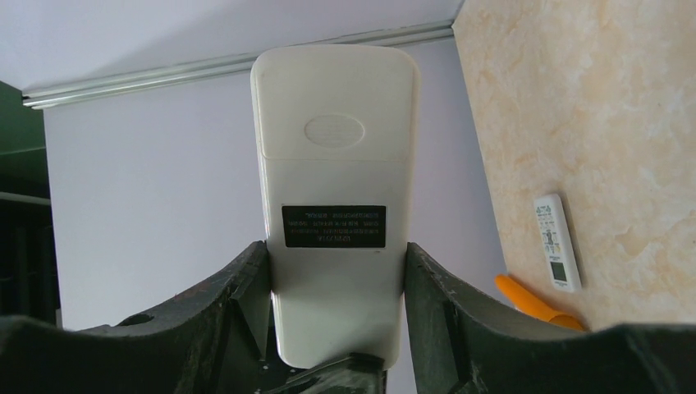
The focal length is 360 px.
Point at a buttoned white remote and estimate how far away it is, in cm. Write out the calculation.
Position in the image: (556, 244)
Edge pixels: (545, 195), (568, 292)
Apparent size = √((568 - 545)² + (292 - 195)²) = 100 px
Actual size ≈ 13.1 cm
Distance from the camera = focal length × actual size / apparent size = 360 × 13.1 / 100 = 47.2 cm
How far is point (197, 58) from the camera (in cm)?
76.9
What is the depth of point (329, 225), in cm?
12.5
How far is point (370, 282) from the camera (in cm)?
13.5
